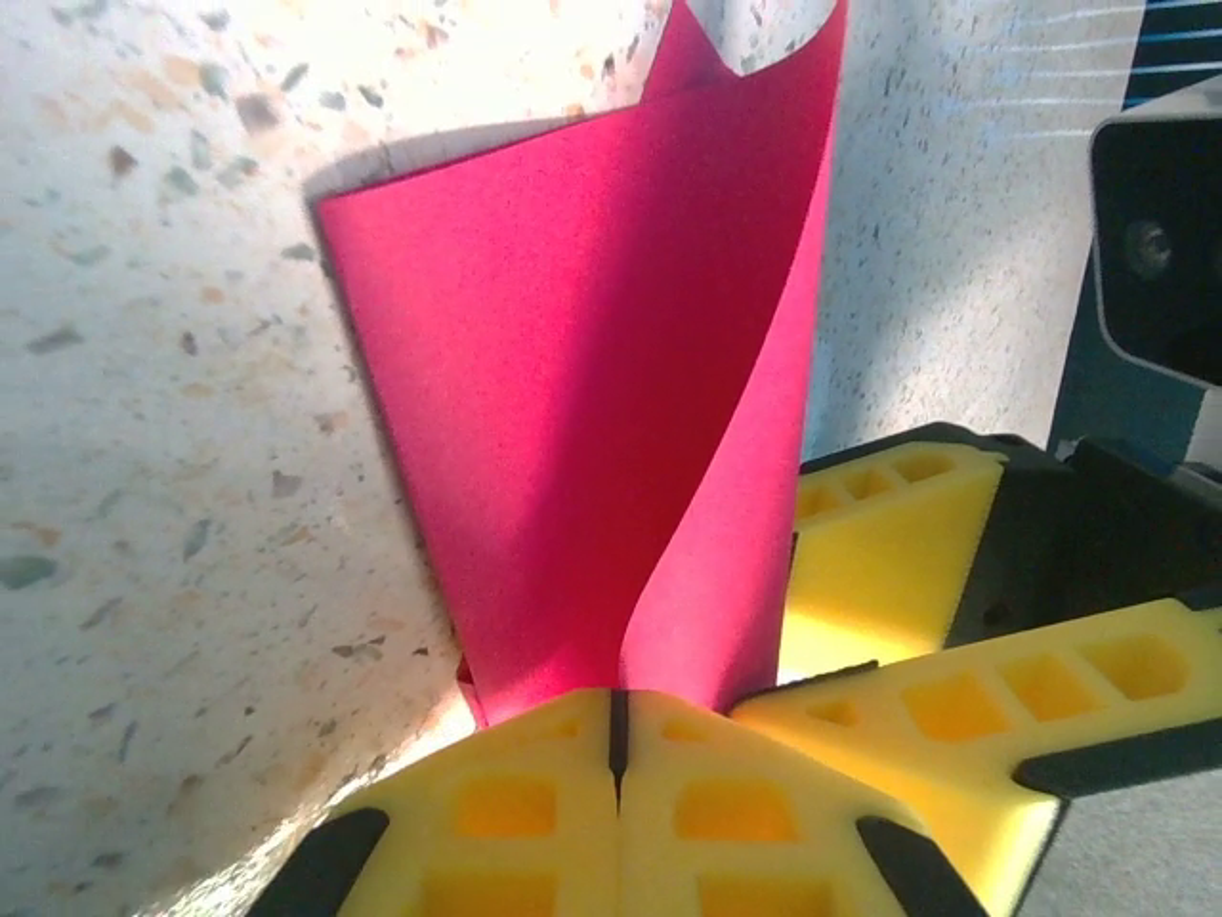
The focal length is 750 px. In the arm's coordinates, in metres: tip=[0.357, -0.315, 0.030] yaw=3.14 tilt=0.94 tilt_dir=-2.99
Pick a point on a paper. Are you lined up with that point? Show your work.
Paper: at (583, 297)
Spot straight below the gripper: (547, 693)
Gap right in the picture ≈ 0.013 m
Gap up in the picture ≈ 0.051 m
Picture right, in the arm's axes = (cos(yaw), sin(yaw)) = (cos(3.14), sin(3.14)) = (-1.000, 0.002)
Picture up, in the arm's axes = (-sin(yaw), cos(yaw)) = (-0.002, -1.000)
Move = gap right × picture right + gap up × picture up = 0.013 × (-1.000, 0.002) + 0.051 × (-0.002, -1.000) = (-0.013, -0.051) m
Goal = tip + move = (0.357, -0.315) + (-0.013, -0.051) = (0.344, -0.366) m
Distance to move = √((-0.013)² + (-0.051)²) = 0.053 m
Lined up (within 0.02 m)? 0.053 ≥ 0.02, so no
